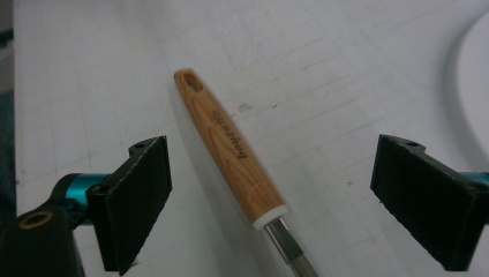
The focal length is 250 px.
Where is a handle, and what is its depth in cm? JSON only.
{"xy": [257, 195], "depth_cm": 12.6}
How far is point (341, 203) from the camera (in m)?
0.14
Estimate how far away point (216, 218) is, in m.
0.15
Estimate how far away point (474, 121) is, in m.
0.15
